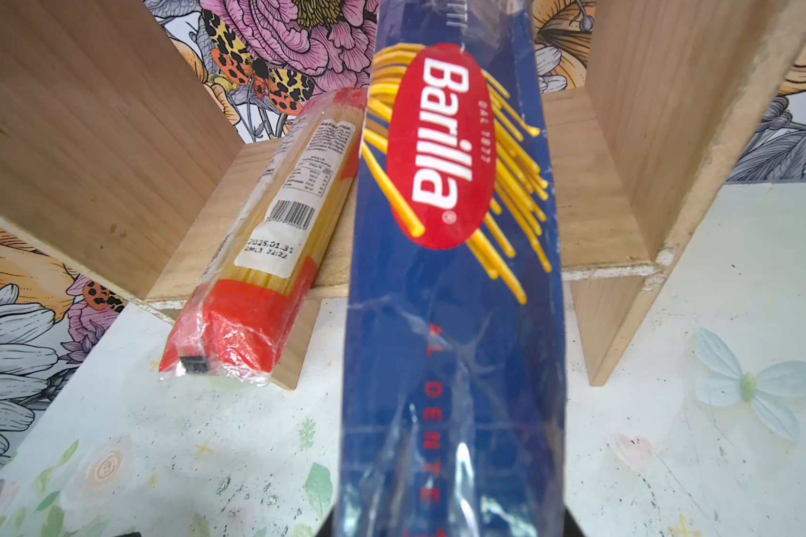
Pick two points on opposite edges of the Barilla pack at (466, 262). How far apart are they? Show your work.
Actual span ≈ 5.2 cm
Edge pixels: (352, 261), (559, 264)
Span in pixels = sqrt((559 - 352)^2 + (264 - 261)^2) = 207 px
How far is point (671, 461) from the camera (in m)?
0.311
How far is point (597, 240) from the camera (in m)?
0.205
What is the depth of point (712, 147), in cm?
13.1
